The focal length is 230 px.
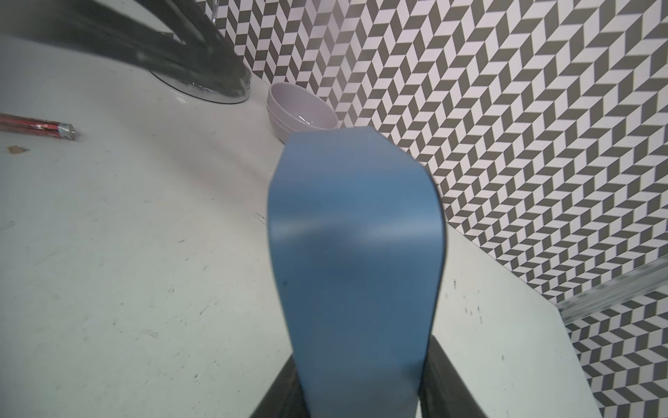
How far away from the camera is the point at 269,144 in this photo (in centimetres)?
41.2

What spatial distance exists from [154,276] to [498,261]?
2.136 feet

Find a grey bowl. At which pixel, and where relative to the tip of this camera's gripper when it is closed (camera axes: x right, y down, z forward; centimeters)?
(303, 111), offset (-7.7, -25.0, 39.1)

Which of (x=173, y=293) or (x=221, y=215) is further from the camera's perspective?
(x=221, y=215)

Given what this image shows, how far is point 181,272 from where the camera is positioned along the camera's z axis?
0.702 ft

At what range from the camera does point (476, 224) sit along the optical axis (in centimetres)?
52.7

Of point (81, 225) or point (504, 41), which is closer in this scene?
point (81, 225)

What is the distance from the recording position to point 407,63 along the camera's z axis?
424 mm

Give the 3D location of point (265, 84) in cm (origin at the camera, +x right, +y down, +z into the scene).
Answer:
(-17.1, -27.7, 53.2)

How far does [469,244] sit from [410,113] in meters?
0.315

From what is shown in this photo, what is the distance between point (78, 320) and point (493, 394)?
452 mm

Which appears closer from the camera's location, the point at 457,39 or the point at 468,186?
the point at 457,39

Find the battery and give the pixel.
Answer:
(36, 126)

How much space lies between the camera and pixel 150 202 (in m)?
0.240

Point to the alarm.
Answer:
[357,271]

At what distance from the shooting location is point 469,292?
43.9cm

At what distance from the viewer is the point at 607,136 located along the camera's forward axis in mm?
384

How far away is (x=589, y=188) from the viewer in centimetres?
42.5

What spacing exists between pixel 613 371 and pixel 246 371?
0.721 metres

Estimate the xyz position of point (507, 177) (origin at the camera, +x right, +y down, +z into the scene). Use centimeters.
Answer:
(32.8, -6.9, 46.1)
